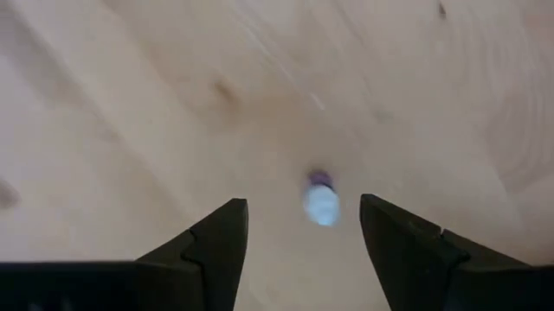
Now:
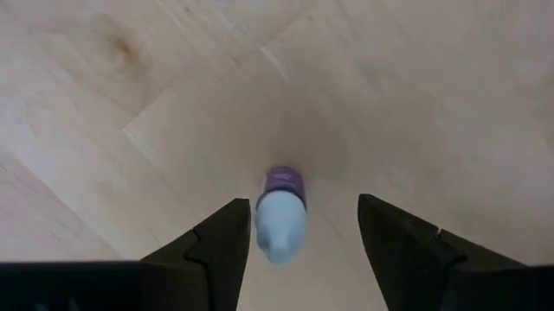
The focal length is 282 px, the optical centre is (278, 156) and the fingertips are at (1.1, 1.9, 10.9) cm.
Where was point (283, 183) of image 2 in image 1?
[321, 180]
